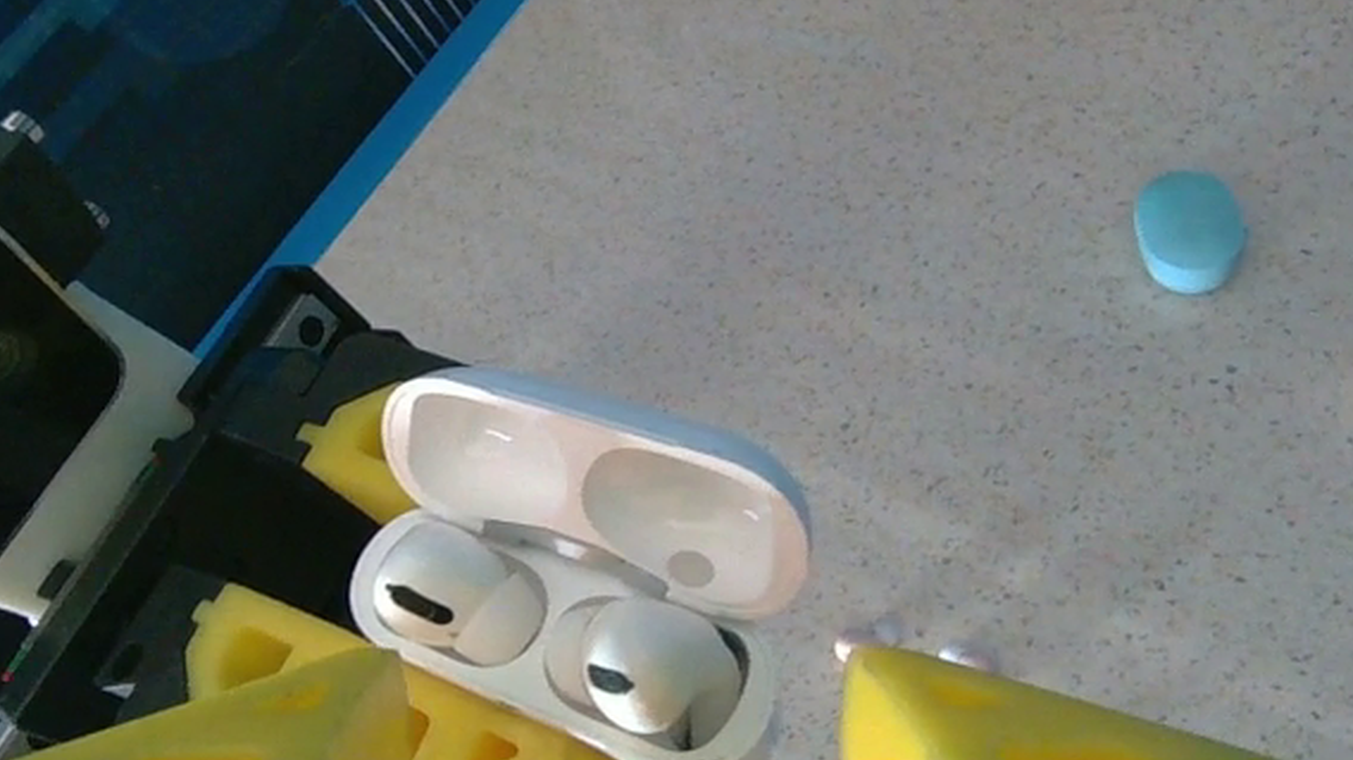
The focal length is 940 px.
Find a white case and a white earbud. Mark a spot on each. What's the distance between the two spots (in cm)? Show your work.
White case: at (613, 499), depth ≈ 11.7 cm
White earbud: at (661, 670), depth ≈ 10.6 cm
Gap across the image ≈ 1.9 cm
Depth gap = 11.7 - 10.6 = 1.1 cm
Total distance = √(gap across the image² + depth gap²) = √(1.9² + 1.1²) = 2.2 cm
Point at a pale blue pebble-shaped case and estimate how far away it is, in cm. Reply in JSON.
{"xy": [1189, 229], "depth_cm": 42.6}
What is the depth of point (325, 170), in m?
0.82
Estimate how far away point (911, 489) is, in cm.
44.4
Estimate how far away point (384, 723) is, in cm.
8.5
